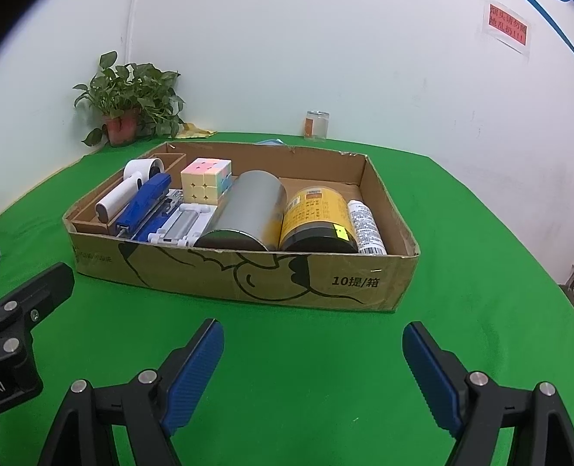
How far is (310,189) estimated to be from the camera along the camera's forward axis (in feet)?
1.072

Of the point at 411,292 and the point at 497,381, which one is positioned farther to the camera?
the point at 411,292

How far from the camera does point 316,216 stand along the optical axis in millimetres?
273

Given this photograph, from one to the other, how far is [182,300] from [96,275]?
0.466 ft

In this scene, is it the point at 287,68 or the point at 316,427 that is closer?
the point at 316,427

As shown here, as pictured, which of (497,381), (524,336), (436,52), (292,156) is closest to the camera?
(497,381)

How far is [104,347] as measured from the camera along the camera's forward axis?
21.3cm

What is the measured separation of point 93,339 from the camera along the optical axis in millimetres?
218

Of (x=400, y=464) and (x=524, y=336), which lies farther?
(x=524, y=336)

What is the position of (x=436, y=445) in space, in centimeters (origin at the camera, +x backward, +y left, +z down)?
(-14.5, -12.3, 18.0)

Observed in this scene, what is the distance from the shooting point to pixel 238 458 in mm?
147

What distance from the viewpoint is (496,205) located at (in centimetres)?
107.4

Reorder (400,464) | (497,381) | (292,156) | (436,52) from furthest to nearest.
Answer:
1. (436,52)
2. (292,156)
3. (497,381)
4. (400,464)

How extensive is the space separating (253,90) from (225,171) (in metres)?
0.736

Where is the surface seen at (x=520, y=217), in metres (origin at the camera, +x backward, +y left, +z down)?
(-1.087, -1.315, -0.116)

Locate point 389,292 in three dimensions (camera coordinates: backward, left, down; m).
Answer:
(-0.265, -0.109, 0.063)

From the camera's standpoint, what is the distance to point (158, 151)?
0.513 m

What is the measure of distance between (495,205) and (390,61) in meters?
0.901

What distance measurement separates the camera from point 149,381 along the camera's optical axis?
6.8 centimetres

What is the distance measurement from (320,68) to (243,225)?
2.927 ft

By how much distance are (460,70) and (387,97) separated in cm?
37.3

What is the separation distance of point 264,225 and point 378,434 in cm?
22.8

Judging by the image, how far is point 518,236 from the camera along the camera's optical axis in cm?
114.7
